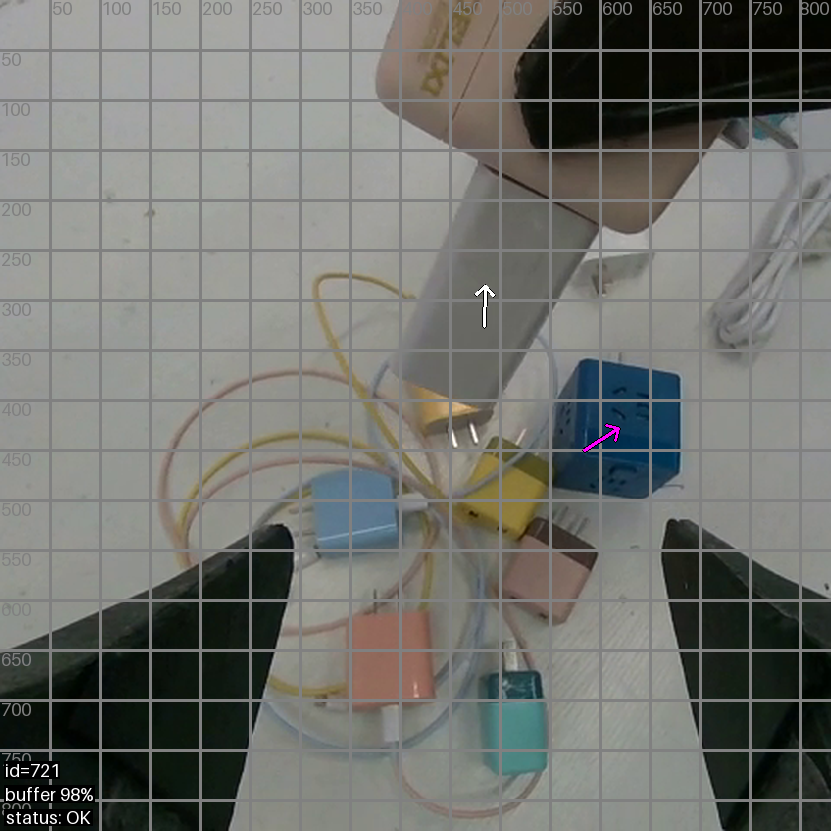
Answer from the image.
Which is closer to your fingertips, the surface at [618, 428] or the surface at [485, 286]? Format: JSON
{"estimate": "surface at [485, 286]"}
